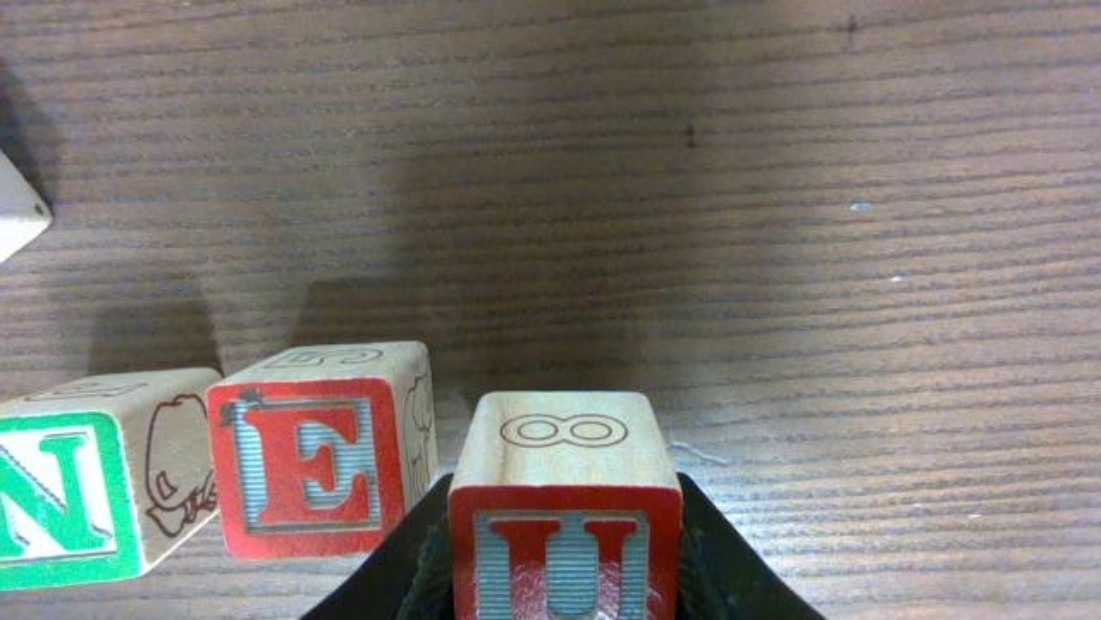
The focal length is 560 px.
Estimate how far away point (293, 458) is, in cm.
8.9
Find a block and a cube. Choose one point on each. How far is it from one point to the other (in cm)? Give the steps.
Block: pixel (563, 500), depth ~ 7.0 cm
Cube: pixel (322, 421), depth ~ 8.8 cm
Difference across the image ~ 3.8 cm
Depth difference = 8.8 - 7.0 = 1.8 cm
Total distance = sqrt(difference across the image**2 + depth difference**2) = sqrt(3.8**2 + 1.8**2) = 4.2 cm
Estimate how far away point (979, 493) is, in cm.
12.5
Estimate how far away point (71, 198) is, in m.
0.112
